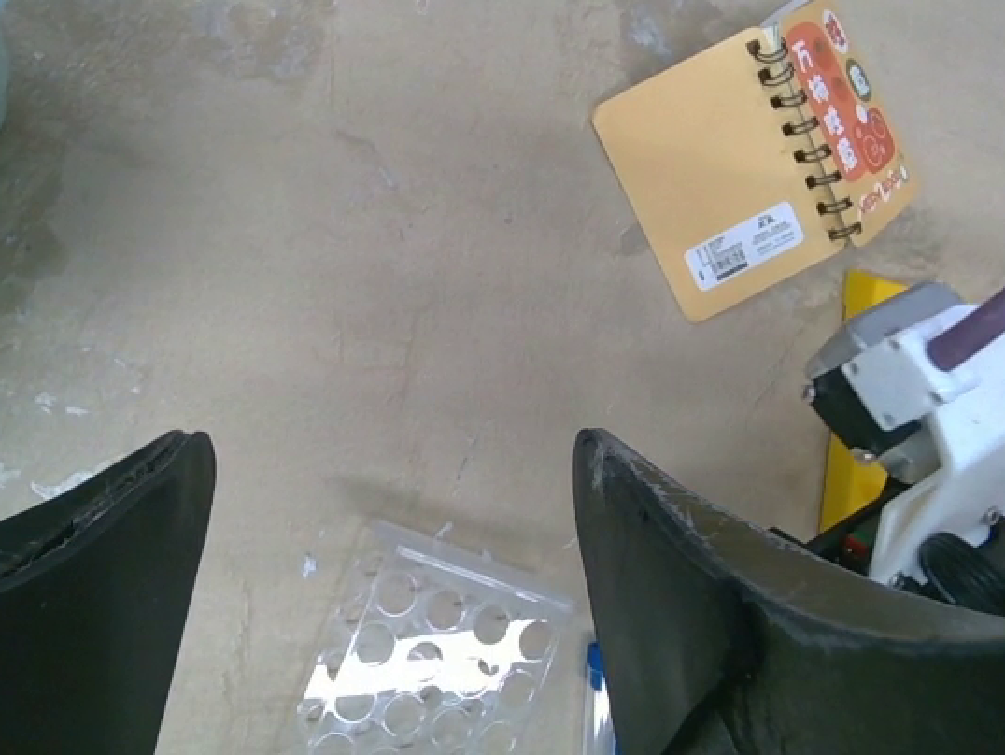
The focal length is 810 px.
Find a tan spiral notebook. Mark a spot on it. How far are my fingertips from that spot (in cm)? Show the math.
Where the fingertips would meet: pixel (390, 450), depth ≈ 14.8 cm
Tan spiral notebook: pixel (748, 139), depth ≈ 34.1 cm
Forward = object depth − fingertip depth = 34.1 − 14.8 = 19.3 cm
Right of the fingertips ≈ 14.2 cm
Down from the fingertips ≈ -9.9 cm
Total distance = √(forward² + right² + down²) = √(19.3² + 14.2² + (-9.9)²) = 25.9 cm
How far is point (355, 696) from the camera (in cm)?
30.3
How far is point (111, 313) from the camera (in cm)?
28.2
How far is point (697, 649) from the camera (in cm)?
8.2
